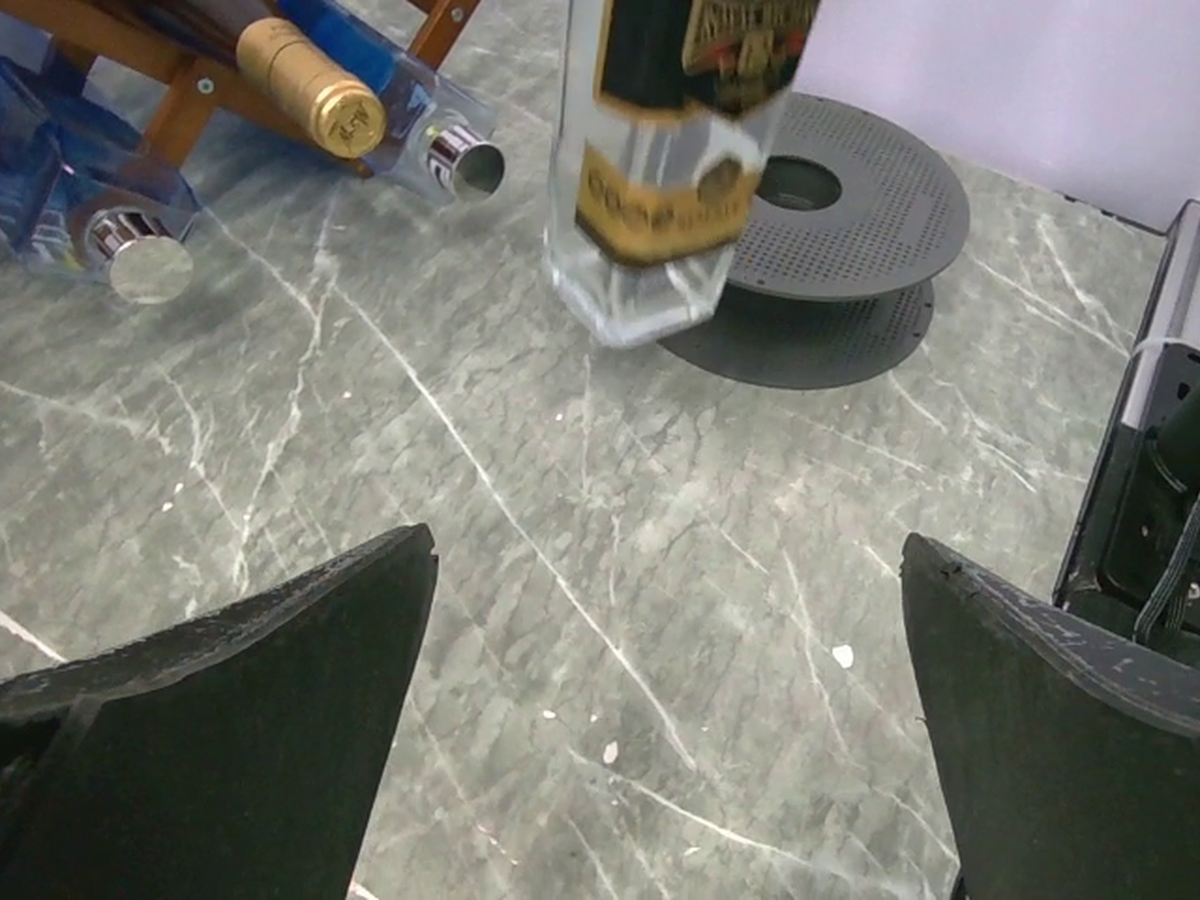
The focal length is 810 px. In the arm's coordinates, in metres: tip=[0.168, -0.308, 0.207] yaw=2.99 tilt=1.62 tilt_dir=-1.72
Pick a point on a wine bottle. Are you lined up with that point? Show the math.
Wine bottle: at (246, 42)
Spot straight below the gripper: (625, 852)
Gap right in the picture ≈ -0.177 m
Gap up in the picture ≈ 0.248 m
Picture right, in the arm's axes = (cos(yaw), sin(yaw)) = (cos(2.99), sin(2.99)) = (-0.989, 0.151)
Picture up, in the arm's axes = (-sin(yaw), cos(yaw)) = (-0.151, -0.989)
Move = gap right × picture right + gap up × picture up = -0.177 × (-0.989, 0.151) + 0.248 × (-0.151, -0.989) = (0.138, -0.272) m
Goal = tip + move = (0.168, -0.308) + (0.138, -0.272) = (0.306, -0.580) m
Distance to move = √(0.138² + (-0.272)²) = 0.305 m
Lined up (within 0.02 m)? 0.305 ≥ 0.02, so no
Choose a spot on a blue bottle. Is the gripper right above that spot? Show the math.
Blue bottle: at (90, 207)
Spot straight below the gripper: (625, 852)
Gap right in the picture ≈ -0.250 m
Gap up in the picture ≈ 0.219 m
Picture right, in the arm's axes = (cos(yaw), sin(yaw)) = (cos(2.99), sin(2.99)) = (-0.989, 0.151)
Picture up, in the arm's axes = (-sin(yaw), cos(yaw)) = (-0.151, -0.989)
Move = gap right × picture right + gap up × picture up = -0.250 × (-0.989, 0.151) + 0.219 × (-0.151, -0.989) = (0.214, -0.254) m
Goal = tip + move = (0.168, -0.308) + (0.214, -0.254) = (0.382, -0.562) m
Distance to move = √(0.214² + (-0.254)²) = 0.332 m
Lined up (within 0.02 m)? 0.332 ≥ 0.02, so no
